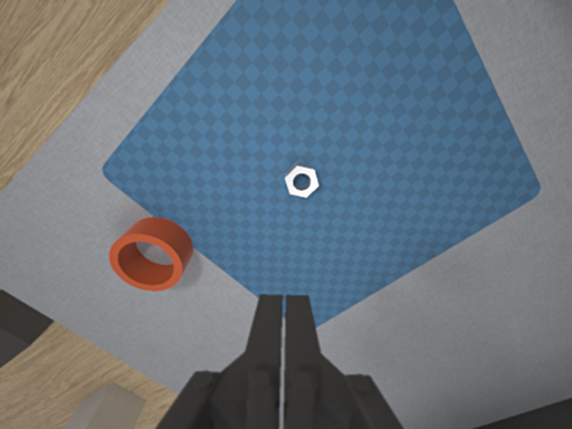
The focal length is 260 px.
Question: camera to the nut at 301,188 distance pls
(in cm) Round it. Number only.
Answer: 34

Question: Depth to the spot at pixel 455,53, please. (in cm) Round it. Number only.
Answer: 28

Question: The spot at pixel 559,236 or the spot at pixel 280,110, which one's closer?
Answer: spot at pixel 280,110

Question: So how far is the spot at pixel 280,110 from the nut at 301,188 (cm)? Round it. Number only.
Answer: 10

